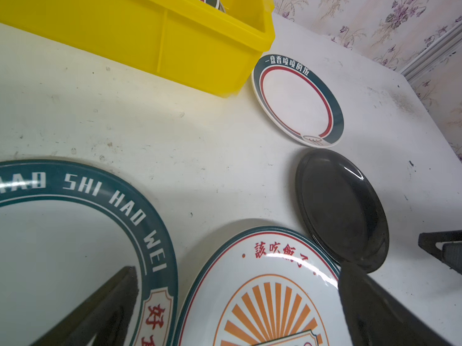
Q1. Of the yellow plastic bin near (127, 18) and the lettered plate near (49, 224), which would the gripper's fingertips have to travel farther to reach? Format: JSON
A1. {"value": "yellow plastic bin"}

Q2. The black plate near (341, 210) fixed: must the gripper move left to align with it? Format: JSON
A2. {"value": false}

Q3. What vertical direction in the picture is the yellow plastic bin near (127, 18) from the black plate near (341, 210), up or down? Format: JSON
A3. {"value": "up"}

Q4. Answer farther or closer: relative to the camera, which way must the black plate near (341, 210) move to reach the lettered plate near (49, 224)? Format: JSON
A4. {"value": "closer"}

